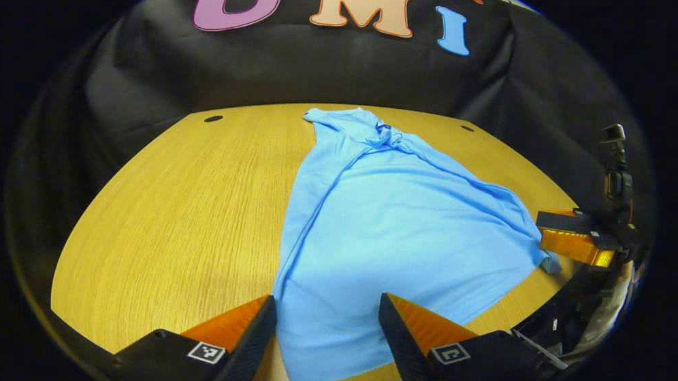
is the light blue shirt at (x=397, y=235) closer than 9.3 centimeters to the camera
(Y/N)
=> N
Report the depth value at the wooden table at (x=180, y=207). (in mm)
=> About 210 millimeters
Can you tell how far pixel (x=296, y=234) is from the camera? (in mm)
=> About 196 millimeters
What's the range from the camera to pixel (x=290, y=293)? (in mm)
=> About 145 millimeters
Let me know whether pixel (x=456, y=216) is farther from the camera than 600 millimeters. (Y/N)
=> N
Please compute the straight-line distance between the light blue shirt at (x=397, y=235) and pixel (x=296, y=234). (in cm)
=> About 9.9 centimeters
